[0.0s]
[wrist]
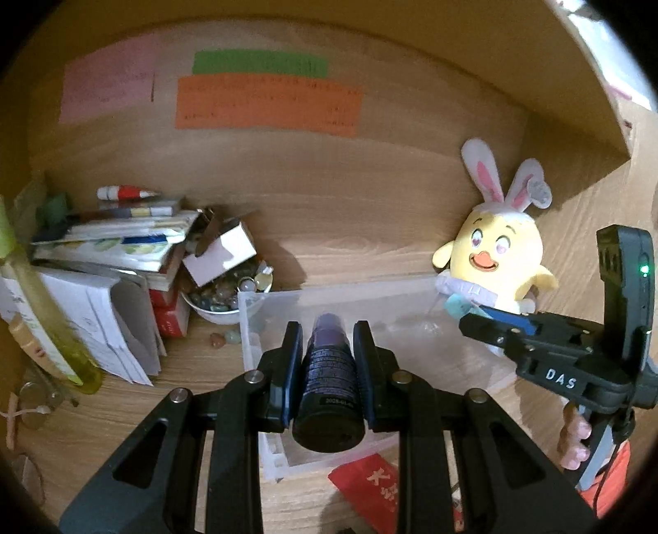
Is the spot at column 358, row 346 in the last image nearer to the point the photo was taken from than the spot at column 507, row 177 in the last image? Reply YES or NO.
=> YES
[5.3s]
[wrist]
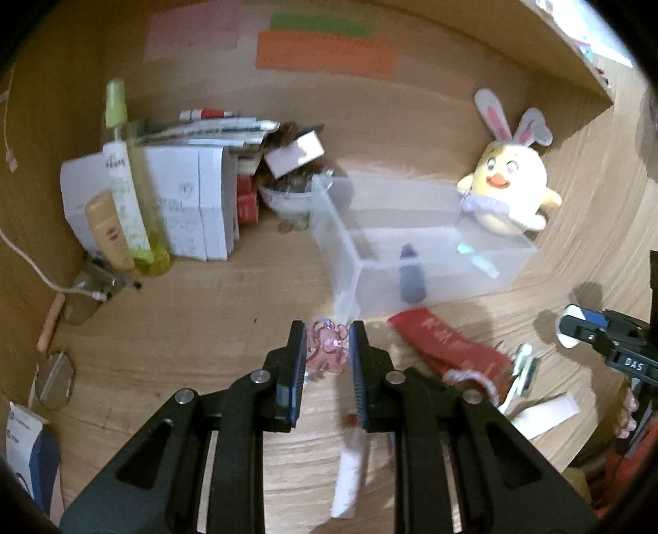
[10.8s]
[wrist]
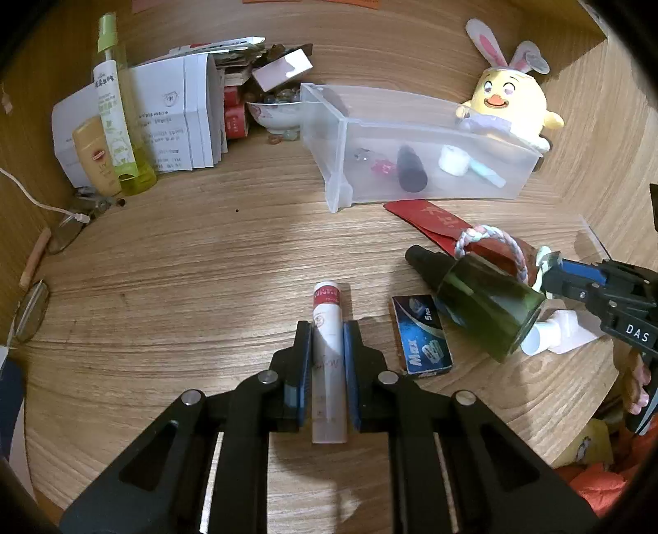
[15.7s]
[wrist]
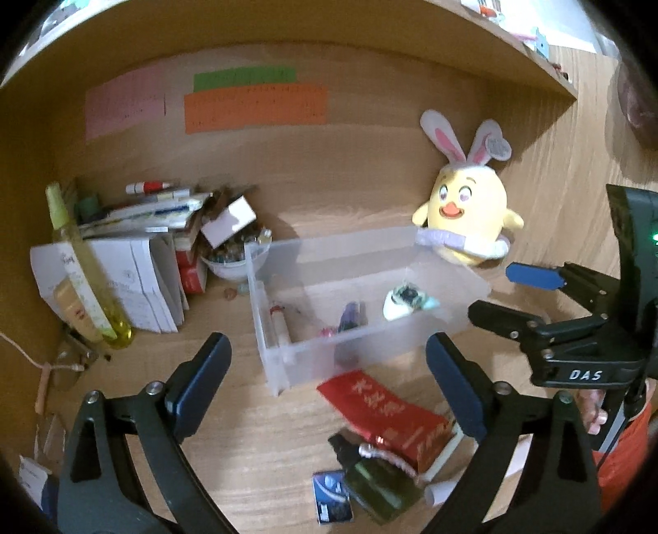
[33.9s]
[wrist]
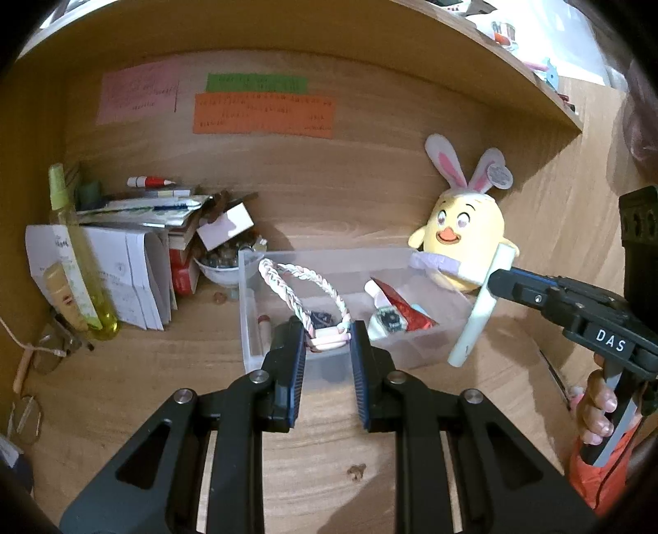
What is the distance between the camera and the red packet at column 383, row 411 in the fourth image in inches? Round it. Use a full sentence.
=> Along the camera's viewing axis, the red packet at column 383, row 411 in the fourth image is 8 inches out.
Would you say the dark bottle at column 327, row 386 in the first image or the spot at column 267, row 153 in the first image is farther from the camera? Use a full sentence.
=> Of the two, the dark bottle at column 327, row 386 in the first image and the spot at column 267, row 153 in the first image, the farther is the spot at column 267, row 153 in the first image.
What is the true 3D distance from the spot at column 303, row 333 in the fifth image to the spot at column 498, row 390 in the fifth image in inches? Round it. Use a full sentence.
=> The 3D distance between the spot at column 303, row 333 in the fifth image and the spot at column 498, row 390 in the fifth image comes to 12 inches.
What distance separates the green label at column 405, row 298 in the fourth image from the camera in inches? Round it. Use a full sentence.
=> The green label at column 405, row 298 in the fourth image sits 11 inches from the camera.
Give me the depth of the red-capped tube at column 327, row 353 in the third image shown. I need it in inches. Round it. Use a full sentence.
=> The camera is separated from the red-capped tube at column 327, row 353 in the third image shown by 4 inches.
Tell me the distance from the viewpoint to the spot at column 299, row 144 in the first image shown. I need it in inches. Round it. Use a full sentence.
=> In camera coordinates, the spot at column 299, row 144 in the first image shown has a depth of 10 inches.
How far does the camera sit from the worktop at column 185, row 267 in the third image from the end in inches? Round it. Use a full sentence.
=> The z-distance from the camera to the worktop at column 185, row 267 in the third image from the end is 6 inches.
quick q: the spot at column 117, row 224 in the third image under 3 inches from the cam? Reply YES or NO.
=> NO
